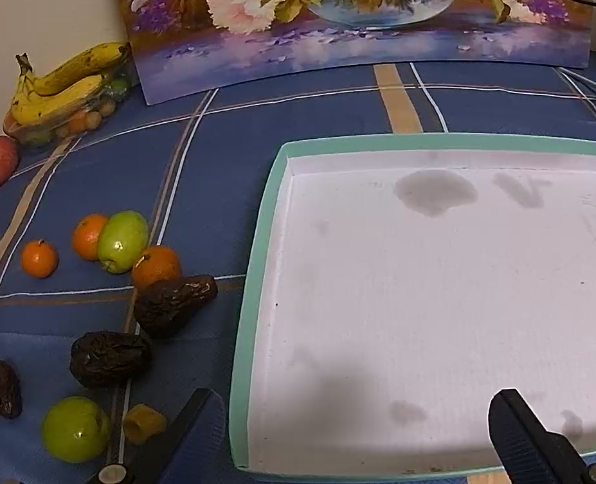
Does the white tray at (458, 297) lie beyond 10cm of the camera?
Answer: Yep
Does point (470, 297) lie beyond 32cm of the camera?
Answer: Nope
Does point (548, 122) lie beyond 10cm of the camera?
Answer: Yep
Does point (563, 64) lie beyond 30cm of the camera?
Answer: Yep
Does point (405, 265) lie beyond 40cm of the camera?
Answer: Nope
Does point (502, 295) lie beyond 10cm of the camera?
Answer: Yep
